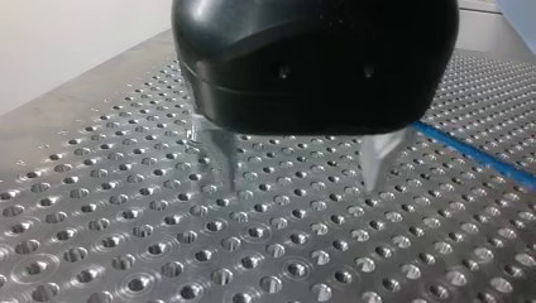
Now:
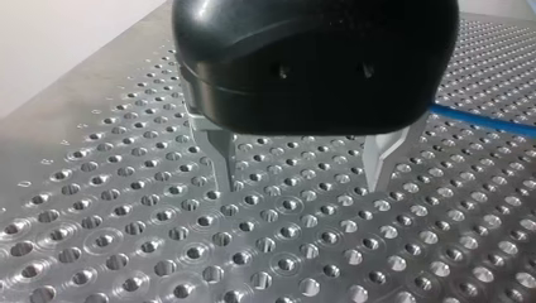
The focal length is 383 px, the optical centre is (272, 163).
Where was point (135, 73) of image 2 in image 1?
[115, 95]
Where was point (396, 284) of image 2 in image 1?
out of view
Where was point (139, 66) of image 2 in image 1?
[120, 89]
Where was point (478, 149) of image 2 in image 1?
[461, 164]
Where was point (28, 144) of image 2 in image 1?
out of view
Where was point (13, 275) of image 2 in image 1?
out of view
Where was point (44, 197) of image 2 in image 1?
out of view
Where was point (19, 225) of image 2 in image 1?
out of view
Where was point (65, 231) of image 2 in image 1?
out of view
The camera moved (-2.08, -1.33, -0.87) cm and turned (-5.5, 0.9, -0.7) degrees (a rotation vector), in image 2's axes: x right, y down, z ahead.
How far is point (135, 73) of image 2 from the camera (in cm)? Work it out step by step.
Same point in image 1: (115, 95)
Lens distortion: small
Without the rotation = (115, 95) rotated by (5.5, -0.9, 0.7) degrees = (105, 54)
Disparity in x = 105 - 135 = -30 px
Pixels from centre = 105 - 272 = -167 px
Depth = (focal length · move right - pixels from centre · move ahead) / disparity = (383 · (-2.08) - (-167) · (-0.87)) / (-30) = (-796.64 - 145.29) / (-30) = -941.93 / (-30) = 31.4 cm
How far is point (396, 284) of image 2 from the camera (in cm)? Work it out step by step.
Same point in image 1: out of view, so can't triangulate
Depth by eye ≈ 16.6 cm
